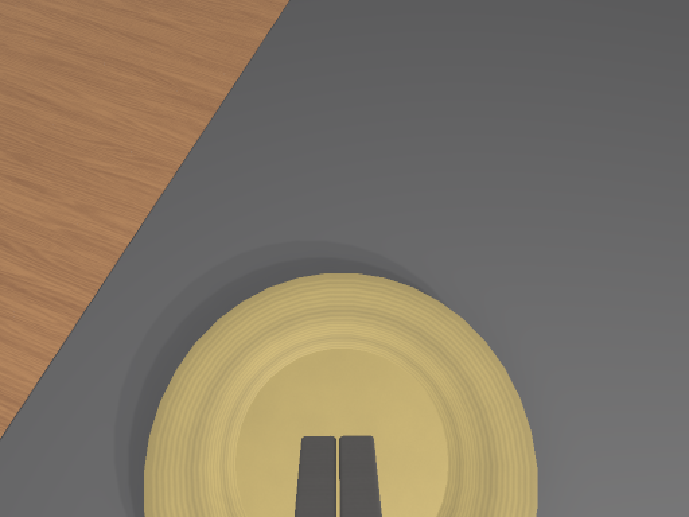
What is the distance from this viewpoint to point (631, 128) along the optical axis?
0.354m

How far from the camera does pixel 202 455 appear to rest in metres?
0.243

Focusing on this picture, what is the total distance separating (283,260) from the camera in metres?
0.301

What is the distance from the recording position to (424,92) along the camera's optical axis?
0.363 m

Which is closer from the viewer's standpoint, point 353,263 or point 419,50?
point 353,263

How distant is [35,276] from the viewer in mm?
1104

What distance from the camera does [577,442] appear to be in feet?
0.855

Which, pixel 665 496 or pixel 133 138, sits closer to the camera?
pixel 665 496

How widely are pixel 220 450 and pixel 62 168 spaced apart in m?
1.232

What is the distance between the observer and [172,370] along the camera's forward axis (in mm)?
270

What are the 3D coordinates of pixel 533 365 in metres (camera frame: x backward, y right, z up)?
(-0.278, 0.111, -0.063)

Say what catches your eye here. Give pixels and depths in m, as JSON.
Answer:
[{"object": "plate", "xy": [338, 387], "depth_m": 0.265}]

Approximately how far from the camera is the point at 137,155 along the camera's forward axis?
125.4 cm

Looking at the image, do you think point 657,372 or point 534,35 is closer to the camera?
point 657,372

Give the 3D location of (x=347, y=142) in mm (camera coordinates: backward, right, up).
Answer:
(-341, 2, 84)

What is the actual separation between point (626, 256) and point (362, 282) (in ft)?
0.579

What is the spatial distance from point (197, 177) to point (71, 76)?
4.349 feet

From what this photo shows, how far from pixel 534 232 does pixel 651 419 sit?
0.417 ft
